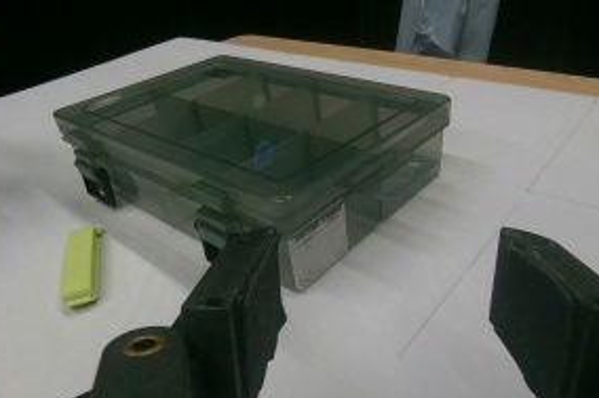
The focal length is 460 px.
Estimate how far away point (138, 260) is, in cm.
23.5
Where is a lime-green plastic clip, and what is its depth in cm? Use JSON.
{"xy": [81, 285], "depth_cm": 20.7}
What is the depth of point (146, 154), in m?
0.220
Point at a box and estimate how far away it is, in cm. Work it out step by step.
Pixel: (241, 144)
Edge pixels: (64, 136), (408, 199)
Span in pixels = sqrt((408 - 64)^2 + (199 - 136)^2) = 350 px
Real span ≈ 19.9 cm
Depth = focal length * real span / span in pixels = 460 * 19.9 / 350 = 26.2 cm
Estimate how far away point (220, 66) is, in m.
0.329
